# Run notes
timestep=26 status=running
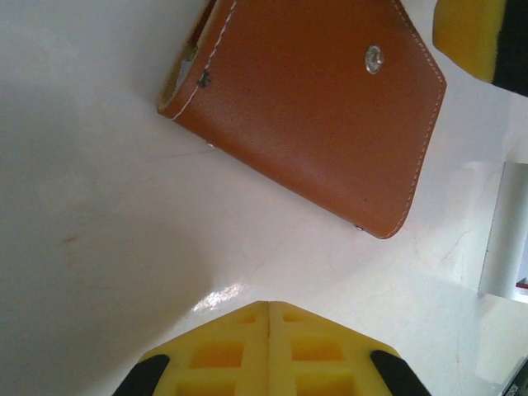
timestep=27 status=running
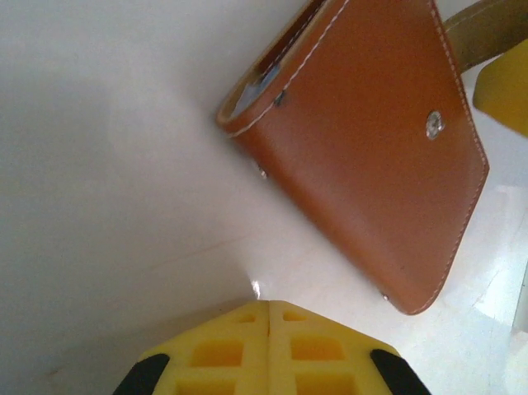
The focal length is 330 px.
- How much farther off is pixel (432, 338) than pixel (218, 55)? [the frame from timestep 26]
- 5.7 inches
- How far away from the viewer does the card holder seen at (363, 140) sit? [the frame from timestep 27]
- 3.5 inches
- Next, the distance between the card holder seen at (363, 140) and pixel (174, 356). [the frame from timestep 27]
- 2.7 inches
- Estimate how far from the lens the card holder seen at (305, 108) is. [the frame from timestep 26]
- 3.6 inches
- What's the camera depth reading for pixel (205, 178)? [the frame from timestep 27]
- 3.1 inches
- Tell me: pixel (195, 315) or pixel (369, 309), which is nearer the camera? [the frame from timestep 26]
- pixel (195, 315)
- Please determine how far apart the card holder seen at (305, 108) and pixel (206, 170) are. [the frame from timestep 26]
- 1.3 inches
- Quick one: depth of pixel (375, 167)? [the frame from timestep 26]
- 4.5 inches
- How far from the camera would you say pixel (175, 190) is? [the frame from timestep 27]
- 3.0 inches
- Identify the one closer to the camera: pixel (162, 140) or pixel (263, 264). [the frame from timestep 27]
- pixel (162, 140)
